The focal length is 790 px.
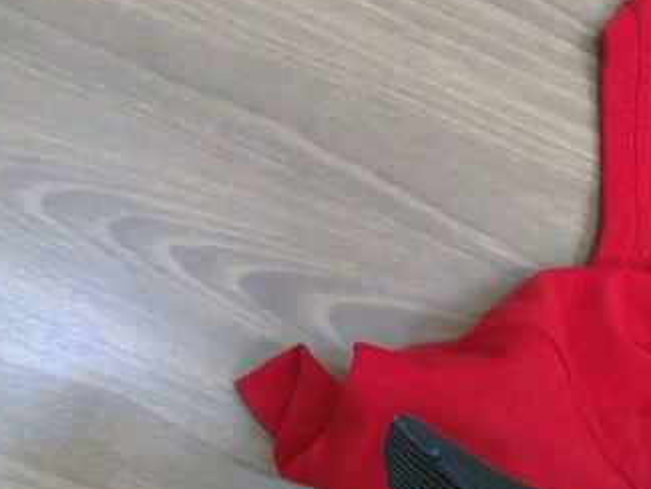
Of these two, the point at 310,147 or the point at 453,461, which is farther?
the point at 310,147

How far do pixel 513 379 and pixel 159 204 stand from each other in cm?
13.7

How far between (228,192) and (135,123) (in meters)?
0.04

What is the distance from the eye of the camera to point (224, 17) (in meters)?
0.31

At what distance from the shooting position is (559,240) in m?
0.33

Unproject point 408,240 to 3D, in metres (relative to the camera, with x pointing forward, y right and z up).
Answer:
(0.313, 0.031, 0.001)

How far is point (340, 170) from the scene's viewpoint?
1.016ft

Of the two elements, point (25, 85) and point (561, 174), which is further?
point (561, 174)

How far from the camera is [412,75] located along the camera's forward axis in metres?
0.33

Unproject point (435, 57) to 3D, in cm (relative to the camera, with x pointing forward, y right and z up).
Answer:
(33.2, 4.2, 7.3)

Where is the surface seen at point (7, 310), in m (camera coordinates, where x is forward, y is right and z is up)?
(0.261, -0.111, -0.022)

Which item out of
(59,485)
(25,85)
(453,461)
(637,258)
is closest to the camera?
(453,461)

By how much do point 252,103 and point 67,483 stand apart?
0.510ft

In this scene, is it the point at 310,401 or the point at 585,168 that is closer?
the point at 310,401

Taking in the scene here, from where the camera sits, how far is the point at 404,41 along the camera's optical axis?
0.33 m

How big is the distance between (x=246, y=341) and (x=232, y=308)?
0.01 metres

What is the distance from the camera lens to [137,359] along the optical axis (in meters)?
0.27

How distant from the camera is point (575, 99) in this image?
13.68 inches

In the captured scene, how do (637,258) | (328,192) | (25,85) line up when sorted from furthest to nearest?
(637,258)
(328,192)
(25,85)

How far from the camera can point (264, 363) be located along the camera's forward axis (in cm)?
28.6

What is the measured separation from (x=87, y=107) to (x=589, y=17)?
0.21 meters

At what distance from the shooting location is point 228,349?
283 mm

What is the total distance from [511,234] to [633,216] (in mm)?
53
